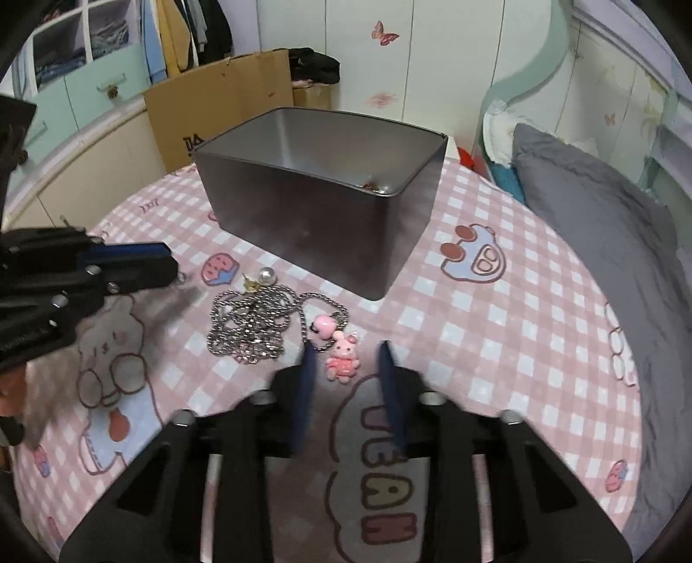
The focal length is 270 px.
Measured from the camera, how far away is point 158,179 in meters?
0.795

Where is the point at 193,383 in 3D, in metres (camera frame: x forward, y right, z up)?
(0.114, -0.077, -0.052)

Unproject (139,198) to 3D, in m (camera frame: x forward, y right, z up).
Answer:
(0.233, -0.241, 0.098)

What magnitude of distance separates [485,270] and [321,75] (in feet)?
3.641

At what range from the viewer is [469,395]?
0.110 meters

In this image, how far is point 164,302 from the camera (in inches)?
5.72

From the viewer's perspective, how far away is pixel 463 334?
0.430 ft

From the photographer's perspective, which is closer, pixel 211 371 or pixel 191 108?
pixel 211 371

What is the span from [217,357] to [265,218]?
0.080 meters

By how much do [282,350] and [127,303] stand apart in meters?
0.126

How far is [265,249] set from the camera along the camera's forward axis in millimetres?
170

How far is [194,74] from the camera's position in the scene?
0.486 metres

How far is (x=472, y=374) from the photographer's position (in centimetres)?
11.7

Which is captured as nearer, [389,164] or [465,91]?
[389,164]

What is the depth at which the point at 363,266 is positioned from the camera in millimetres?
129

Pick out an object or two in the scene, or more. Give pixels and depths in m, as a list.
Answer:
- pink bunny charm (342, 361): 0.122 m
- pearl (267, 275): 0.152 m

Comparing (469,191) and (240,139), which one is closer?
(240,139)

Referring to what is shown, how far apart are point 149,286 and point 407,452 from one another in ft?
0.433
